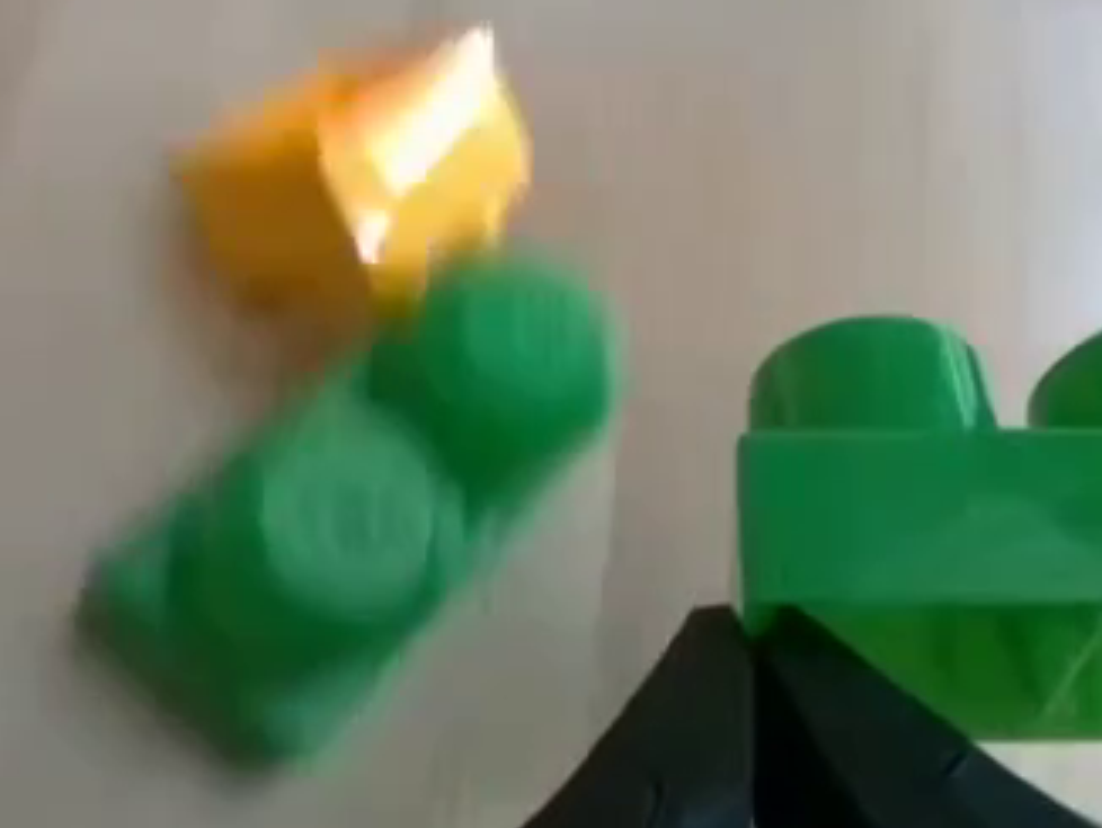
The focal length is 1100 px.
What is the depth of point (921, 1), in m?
0.27
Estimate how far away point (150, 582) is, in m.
0.11
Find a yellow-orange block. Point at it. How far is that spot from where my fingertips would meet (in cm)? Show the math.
Where the fingertips would meet: pixel (725, 655), depth ≈ 10.9 cm
Yellow-orange block: pixel (360, 177), depth ≈ 12.9 cm
Forward = object depth − fingertip depth = 12.9 − 10.9 = 2.0 cm
Right of the fingertips ≈ -4.1 cm
Down from the fingertips ≈ -5.3 cm
Straight-line distance = √(forward² + right² + down²) = √(2.0² + (-4.1)² + (-5.3)²) = 7.0 cm
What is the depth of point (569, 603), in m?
0.16
